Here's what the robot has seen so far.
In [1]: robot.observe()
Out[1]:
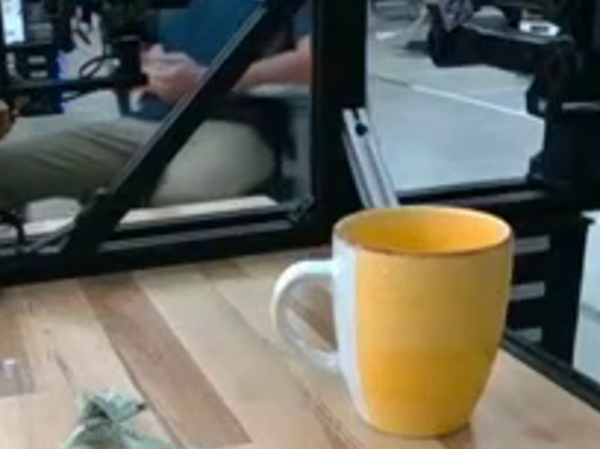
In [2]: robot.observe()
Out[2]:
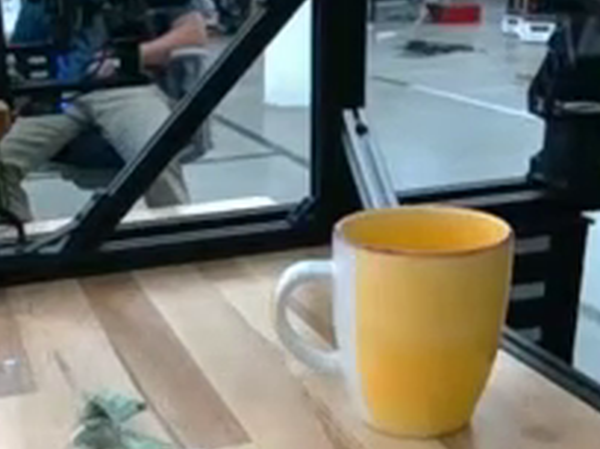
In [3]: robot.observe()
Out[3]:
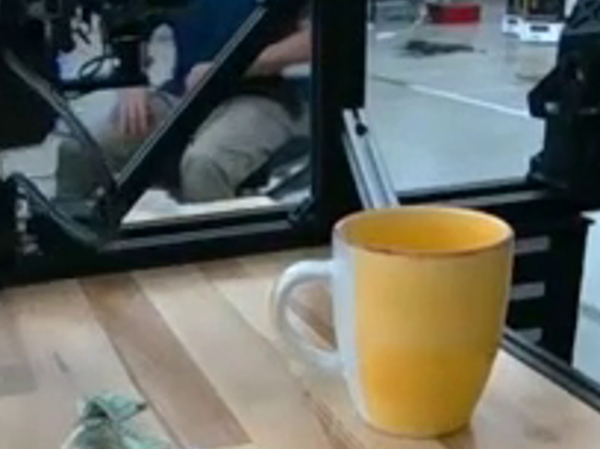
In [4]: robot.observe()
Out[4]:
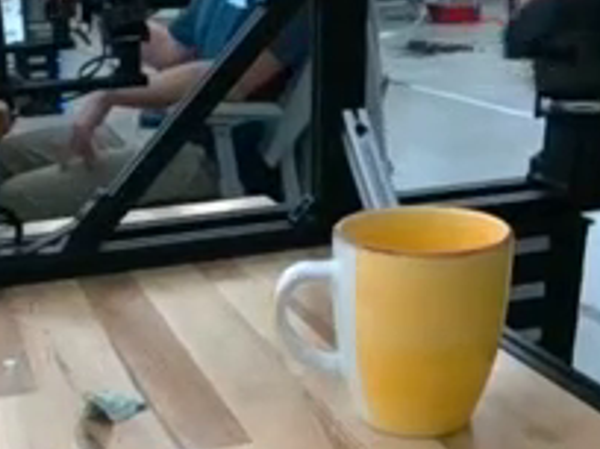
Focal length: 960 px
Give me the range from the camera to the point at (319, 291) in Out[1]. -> Approx. 654 mm.
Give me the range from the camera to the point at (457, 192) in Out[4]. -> Approx. 885 mm.
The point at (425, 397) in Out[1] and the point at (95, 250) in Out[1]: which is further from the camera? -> The point at (95, 250) in Out[1].
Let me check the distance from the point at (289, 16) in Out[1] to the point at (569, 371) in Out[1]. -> Approx. 340 mm.
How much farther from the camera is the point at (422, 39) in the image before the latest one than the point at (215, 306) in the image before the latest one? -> Approx. 3932 mm.
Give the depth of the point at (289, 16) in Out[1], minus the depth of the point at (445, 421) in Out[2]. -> 252 mm.
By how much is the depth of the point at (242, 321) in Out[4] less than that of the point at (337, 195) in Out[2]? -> 149 mm.
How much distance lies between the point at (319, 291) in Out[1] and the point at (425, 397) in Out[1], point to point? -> Approx. 181 mm.
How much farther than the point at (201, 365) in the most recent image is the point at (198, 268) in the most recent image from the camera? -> Approx. 173 mm.
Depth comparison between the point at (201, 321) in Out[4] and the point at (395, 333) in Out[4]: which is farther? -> The point at (201, 321) in Out[4].
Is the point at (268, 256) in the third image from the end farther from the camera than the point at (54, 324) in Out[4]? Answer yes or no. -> Yes.
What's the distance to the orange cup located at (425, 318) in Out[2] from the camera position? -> Approx. 468 mm.
